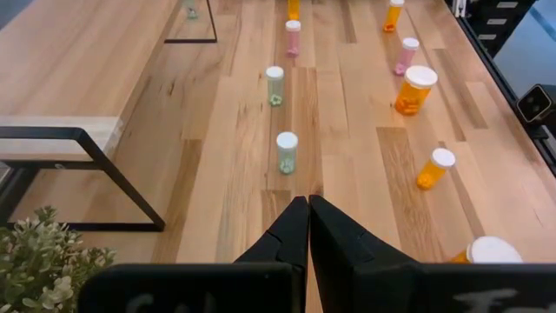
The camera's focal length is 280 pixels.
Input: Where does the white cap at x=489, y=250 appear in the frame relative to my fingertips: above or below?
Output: below
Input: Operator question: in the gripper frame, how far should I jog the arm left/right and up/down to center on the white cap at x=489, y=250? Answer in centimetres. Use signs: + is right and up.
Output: [18.9, -11.8]
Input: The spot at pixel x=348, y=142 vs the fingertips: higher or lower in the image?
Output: higher
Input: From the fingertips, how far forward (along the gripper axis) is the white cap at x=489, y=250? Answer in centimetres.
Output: 12.4
